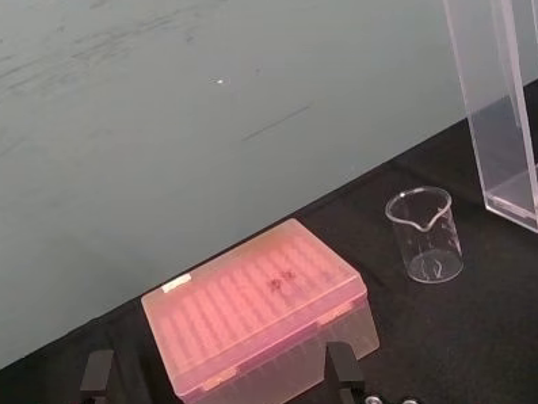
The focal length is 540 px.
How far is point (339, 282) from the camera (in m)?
0.289
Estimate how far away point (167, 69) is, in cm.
63.7
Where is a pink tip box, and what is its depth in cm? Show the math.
Pixel: (255, 315)
Endpoints: (168, 375), (360, 274)
Span in pixels = √((360 - 168)² + (375 - 274)²) = 217 px
Actual span ≈ 11.6 cm
Distance from the camera = focal length × actual span / span in pixels = 540 × 11.6 / 217 = 28.9 cm
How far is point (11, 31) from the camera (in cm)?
57.5
